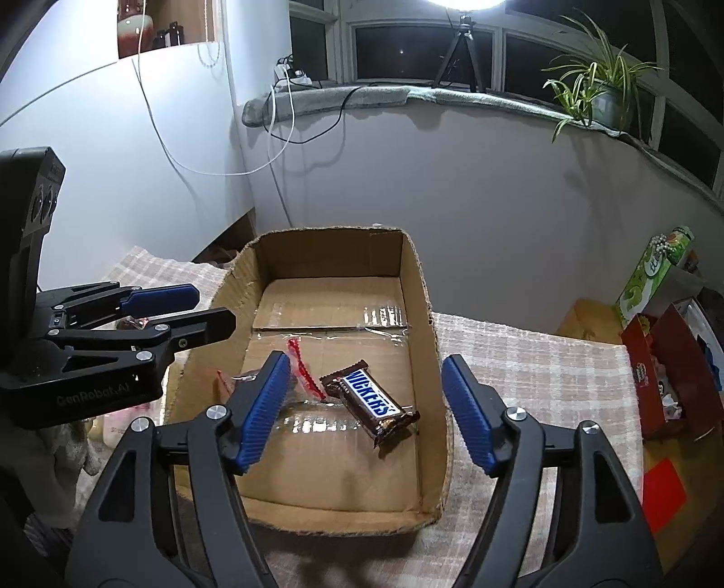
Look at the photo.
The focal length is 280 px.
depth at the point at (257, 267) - 28.1cm
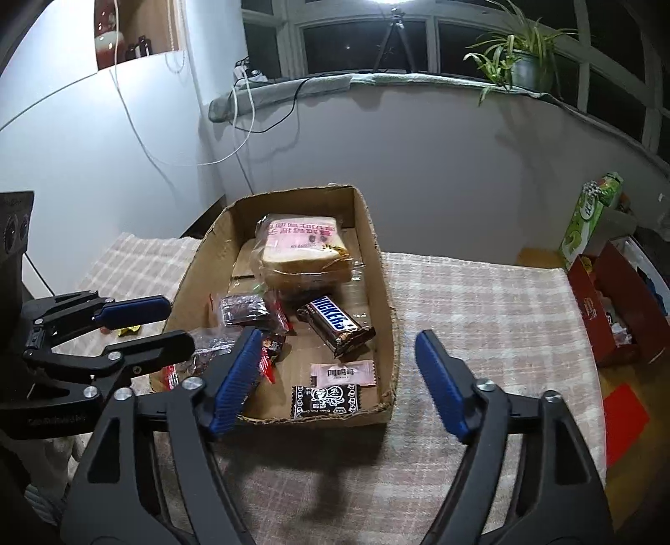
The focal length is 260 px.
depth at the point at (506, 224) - 58.9cm
